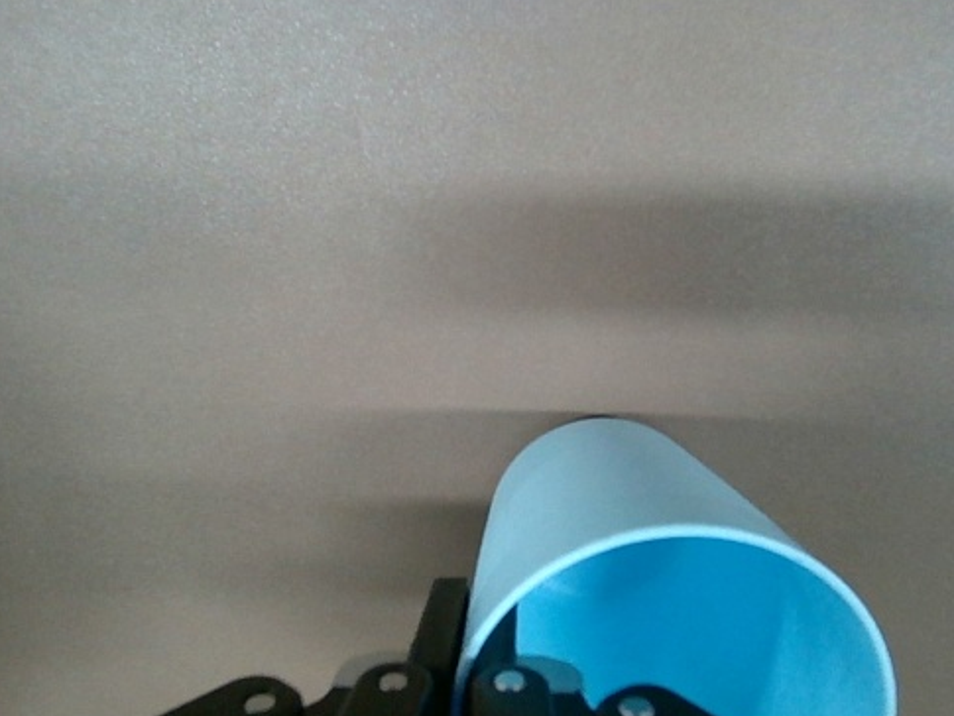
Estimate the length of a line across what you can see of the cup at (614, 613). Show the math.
Physical size ≈ 6.6 cm
Opposite edges: (469, 618), (863, 605)
Apparent size = √((863 − 469)² + (618 − 605)²) = 394 px
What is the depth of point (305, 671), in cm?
22.2
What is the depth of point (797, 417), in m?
0.20
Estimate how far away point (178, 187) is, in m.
0.19
